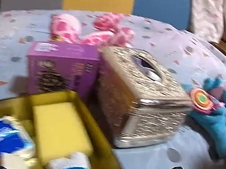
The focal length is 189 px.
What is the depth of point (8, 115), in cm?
29.0
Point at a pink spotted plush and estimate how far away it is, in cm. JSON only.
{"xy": [66, 29], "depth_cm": 37.4}
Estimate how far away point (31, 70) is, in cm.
29.7
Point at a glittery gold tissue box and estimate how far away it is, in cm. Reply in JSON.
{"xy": [140, 100], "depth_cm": 23.4}
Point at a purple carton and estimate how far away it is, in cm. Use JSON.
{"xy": [63, 70], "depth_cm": 30.3}
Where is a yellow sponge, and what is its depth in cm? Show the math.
Pixel: (60, 131)
Opposite edges: (35, 136), (83, 124)
Size in pixels = sqrt((83 - 35)^2 + (136 - 124)^2) = 49 px
Physical size ≈ 7.1 cm
Depth = focal length * physical size / size in pixels = 189 * 7.1 / 49 = 27.4 cm
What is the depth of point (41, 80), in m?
0.313
